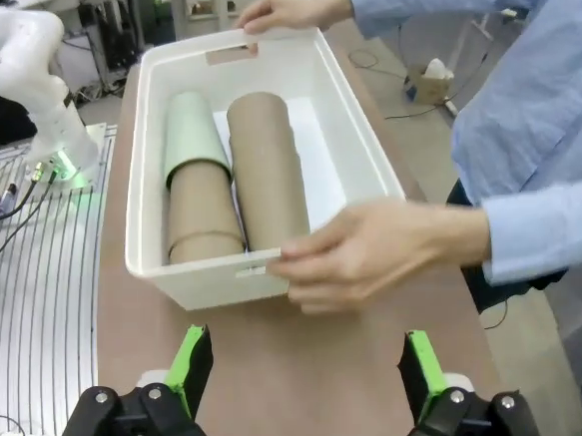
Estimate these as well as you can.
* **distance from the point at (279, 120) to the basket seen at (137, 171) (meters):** 0.19
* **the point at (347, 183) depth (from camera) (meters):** 0.47
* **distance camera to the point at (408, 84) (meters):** 2.36
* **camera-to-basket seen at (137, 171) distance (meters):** 0.36
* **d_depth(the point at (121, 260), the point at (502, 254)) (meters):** 0.28
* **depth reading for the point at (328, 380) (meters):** 0.47
